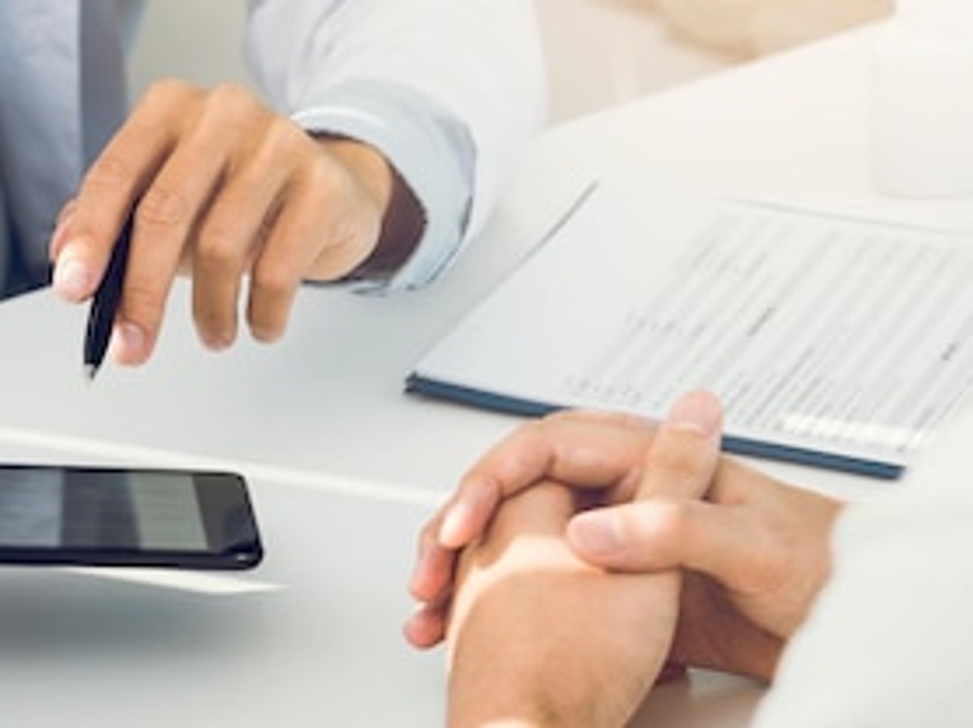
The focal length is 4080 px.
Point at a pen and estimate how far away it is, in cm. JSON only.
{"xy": [106, 302], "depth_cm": 142.7}
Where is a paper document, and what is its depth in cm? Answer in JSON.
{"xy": [771, 323], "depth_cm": 149.9}
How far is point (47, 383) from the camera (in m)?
1.513
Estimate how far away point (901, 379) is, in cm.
144.5
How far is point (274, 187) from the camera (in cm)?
148.9
